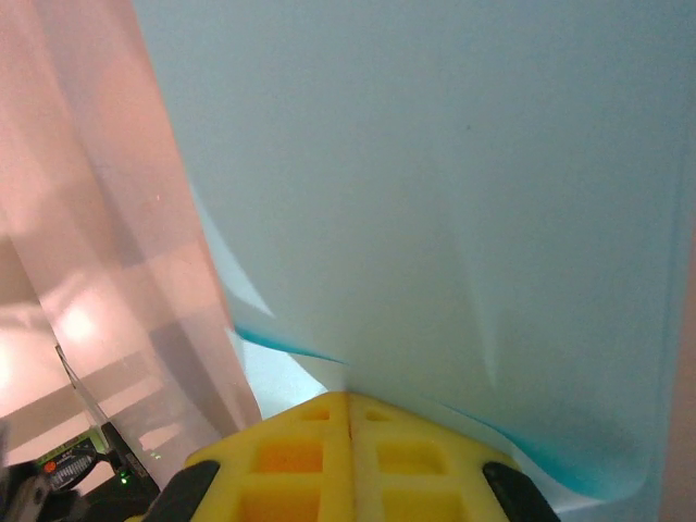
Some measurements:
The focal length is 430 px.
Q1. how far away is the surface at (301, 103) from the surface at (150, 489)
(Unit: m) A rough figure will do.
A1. Straight line: 0.44 metres.

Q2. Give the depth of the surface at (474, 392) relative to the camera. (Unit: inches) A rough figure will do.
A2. I'd say 3 inches.

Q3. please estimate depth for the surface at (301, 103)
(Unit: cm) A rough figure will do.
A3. About 7 centimetres.

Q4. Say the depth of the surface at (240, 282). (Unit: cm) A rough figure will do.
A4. It's about 11 centimetres away.

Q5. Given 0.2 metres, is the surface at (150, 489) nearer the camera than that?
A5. No.

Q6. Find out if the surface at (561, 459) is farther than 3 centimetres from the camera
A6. Yes.

